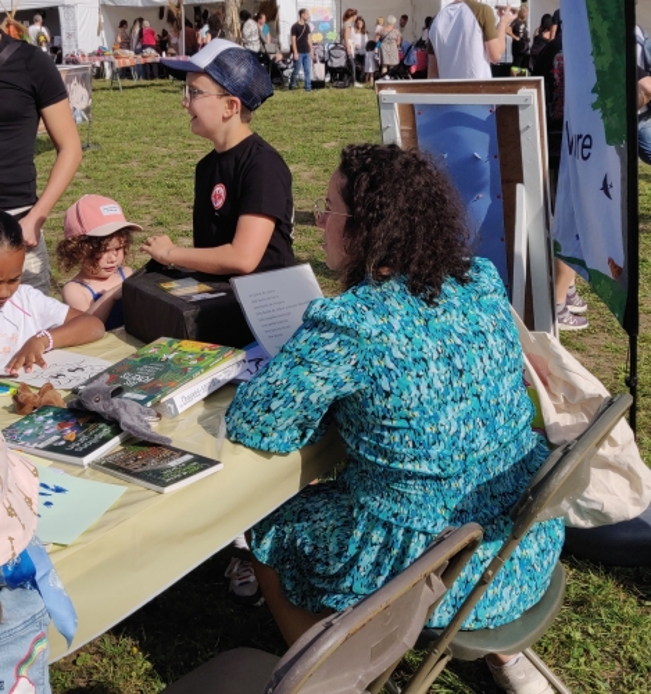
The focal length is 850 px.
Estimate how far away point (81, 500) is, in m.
1.53
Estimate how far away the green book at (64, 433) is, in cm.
177.1
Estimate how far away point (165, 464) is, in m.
1.65
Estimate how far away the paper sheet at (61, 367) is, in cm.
218.6
